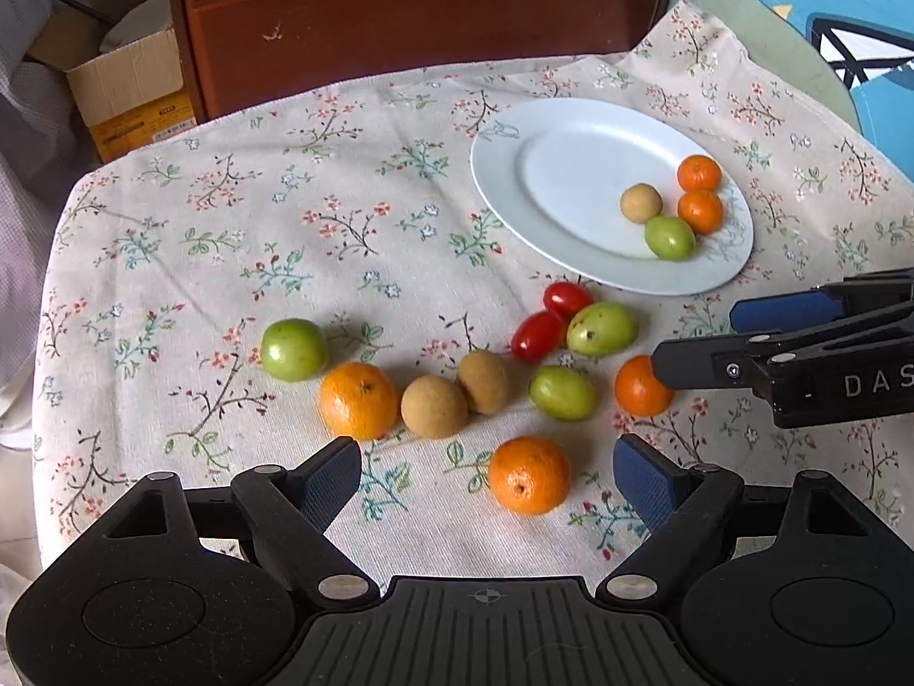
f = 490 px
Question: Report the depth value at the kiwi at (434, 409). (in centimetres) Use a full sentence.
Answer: Seen from the camera, the kiwi at (434, 409) lies at a depth of 19.8 cm.

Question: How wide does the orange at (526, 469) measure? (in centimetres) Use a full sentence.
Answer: To fit around the orange at (526, 469), the fingers should spread 3.3 cm.

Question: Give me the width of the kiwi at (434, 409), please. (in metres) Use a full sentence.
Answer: The breadth of the kiwi at (434, 409) is about 0.028 m.

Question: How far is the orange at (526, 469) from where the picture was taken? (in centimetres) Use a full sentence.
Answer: The z-distance from the camera to the orange at (526, 469) is 18.6 cm.

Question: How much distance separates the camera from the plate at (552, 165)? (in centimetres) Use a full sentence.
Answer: Seen from the camera, the plate at (552, 165) lies at a depth of 33.3 cm.

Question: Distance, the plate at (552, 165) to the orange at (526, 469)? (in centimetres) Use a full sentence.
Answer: The actual distance between the plate at (552, 165) and the orange at (526, 469) is close to 22.5 cm.

